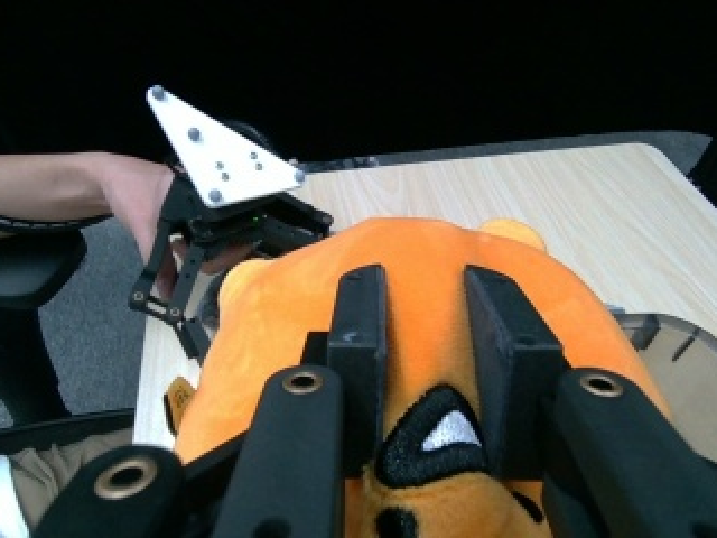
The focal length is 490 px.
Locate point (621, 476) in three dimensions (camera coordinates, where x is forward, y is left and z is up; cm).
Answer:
(5.1, -2.8, -2.2)

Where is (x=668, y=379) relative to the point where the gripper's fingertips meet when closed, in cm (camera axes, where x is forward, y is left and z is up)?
(17.2, -17.4, -6.0)

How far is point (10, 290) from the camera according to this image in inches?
14.87

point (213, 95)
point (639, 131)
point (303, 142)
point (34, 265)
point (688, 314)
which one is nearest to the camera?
point (34, 265)

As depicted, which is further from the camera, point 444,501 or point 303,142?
point 303,142

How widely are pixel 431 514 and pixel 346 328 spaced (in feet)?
0.101

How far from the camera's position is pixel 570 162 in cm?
57.9

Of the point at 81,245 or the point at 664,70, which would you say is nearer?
the point at 81,245

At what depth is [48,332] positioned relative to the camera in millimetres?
1182

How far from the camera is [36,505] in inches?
14.93

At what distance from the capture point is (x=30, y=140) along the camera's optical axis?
3.781 feet

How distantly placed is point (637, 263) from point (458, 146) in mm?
929

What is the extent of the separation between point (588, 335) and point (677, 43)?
150.1cm

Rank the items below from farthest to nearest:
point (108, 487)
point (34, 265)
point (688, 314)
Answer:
point (688, 314) > point (34, 265) > point (108, 487)

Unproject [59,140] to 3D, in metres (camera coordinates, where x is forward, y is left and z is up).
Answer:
(1.162, 0.703, 0.303)

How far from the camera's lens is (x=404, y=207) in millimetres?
519

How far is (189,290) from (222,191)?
6.7 centimetres

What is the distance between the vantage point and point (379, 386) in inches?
2.98

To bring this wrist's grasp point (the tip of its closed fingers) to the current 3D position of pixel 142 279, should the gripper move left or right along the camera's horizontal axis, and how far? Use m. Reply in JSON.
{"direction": "left", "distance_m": 0.142}

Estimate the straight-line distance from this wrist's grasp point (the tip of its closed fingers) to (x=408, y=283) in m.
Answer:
0.009

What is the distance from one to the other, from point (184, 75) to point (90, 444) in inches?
34.94

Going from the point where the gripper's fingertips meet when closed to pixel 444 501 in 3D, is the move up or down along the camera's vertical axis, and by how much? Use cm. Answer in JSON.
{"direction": "down", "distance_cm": 2.9}

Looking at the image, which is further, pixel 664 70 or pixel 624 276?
pixel 664 70

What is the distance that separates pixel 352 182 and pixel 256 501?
20.07 inches

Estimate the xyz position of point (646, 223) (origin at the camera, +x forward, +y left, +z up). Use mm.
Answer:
(513, -311, 50)

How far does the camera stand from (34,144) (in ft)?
3.823

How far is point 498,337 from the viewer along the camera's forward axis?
0.078m
